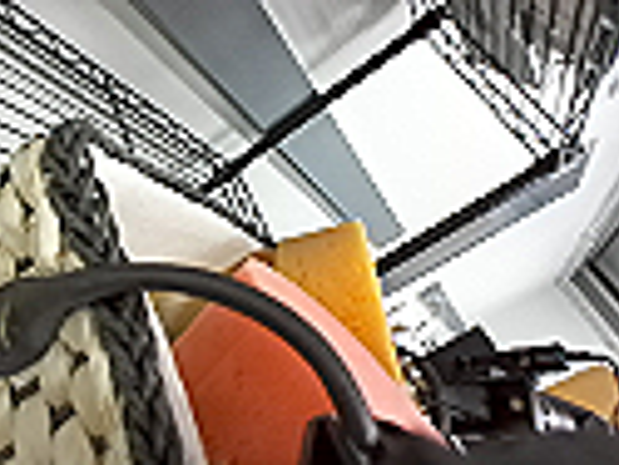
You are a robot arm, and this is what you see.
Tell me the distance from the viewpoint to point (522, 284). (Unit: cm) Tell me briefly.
The photo places point (522, 284) at a depth of 368.9 centimeters.
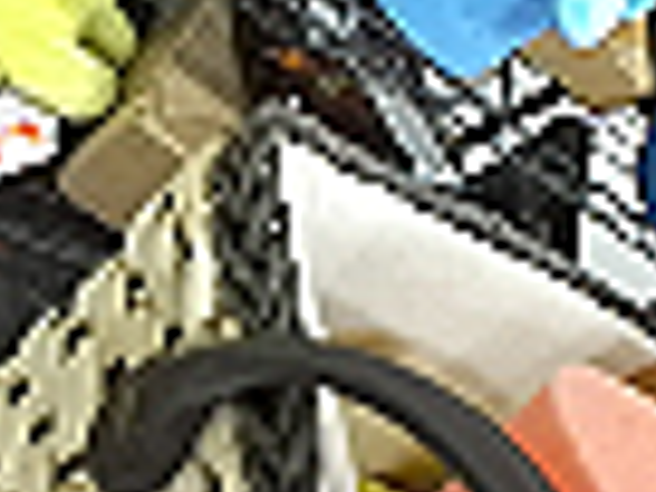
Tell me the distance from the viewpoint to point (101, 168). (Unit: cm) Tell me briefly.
The photo places point (101, 168) at a depth of 73.6 centimeters.
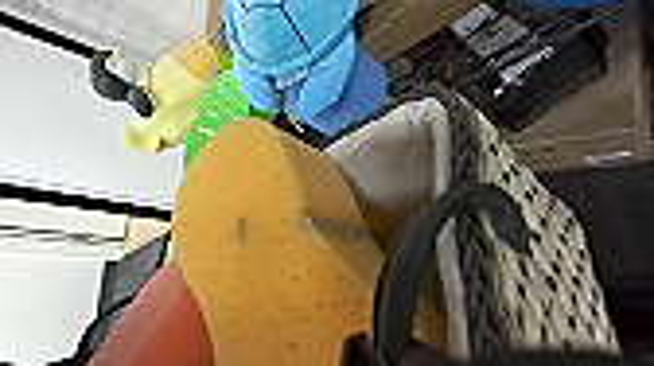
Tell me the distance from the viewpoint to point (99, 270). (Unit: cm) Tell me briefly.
The photo places point (99, 270) at a depth of 280.8 centimeters.
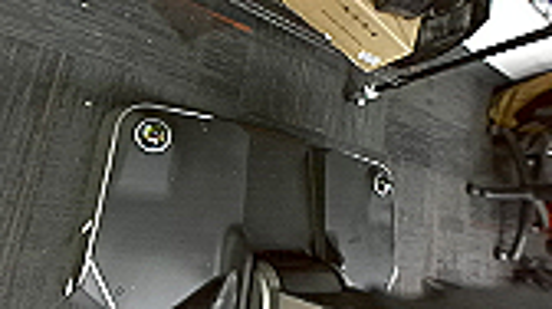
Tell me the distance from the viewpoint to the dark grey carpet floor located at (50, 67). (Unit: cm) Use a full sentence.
The photo places the dark grey carpet floor located at (50, 67) at a depth of 63.7 centimeters.
